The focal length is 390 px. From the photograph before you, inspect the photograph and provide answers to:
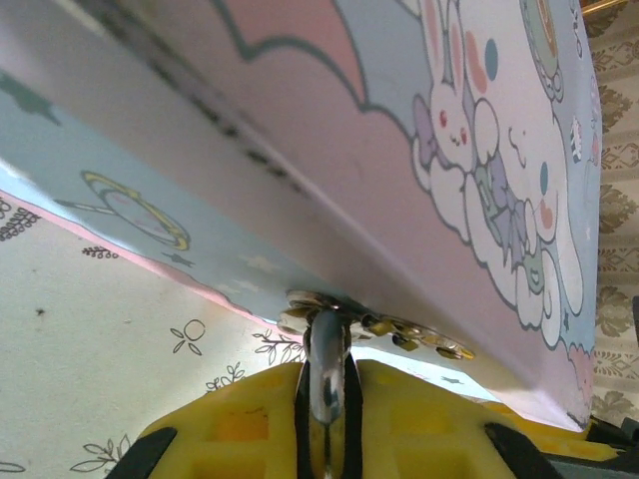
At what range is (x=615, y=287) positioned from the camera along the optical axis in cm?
52.1

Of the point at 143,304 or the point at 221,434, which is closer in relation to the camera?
the point at 221,434

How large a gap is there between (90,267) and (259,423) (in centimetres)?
5.0

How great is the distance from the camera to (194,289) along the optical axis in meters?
0.101

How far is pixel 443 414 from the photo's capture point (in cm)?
6.9

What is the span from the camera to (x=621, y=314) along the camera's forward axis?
1.692 ft

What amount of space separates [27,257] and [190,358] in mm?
44

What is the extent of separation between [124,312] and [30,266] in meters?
0.021

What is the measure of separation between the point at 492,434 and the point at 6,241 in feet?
0.309

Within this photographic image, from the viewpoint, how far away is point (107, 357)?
0.286ft

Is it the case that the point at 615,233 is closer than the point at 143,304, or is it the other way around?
the point at 143,304

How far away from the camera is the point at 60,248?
8.1 centimetres

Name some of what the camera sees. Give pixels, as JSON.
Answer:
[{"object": "tin", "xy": [419, 150]}]

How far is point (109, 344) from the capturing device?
0.286 ft

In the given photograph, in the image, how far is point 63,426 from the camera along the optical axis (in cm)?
8.0

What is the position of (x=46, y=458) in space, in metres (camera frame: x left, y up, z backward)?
(0.056, -0.044, -0.078)

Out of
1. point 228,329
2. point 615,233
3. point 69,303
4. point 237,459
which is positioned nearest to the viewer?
point 237,459

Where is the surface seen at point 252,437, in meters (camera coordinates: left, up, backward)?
(0.013, -0.036, -0.070)
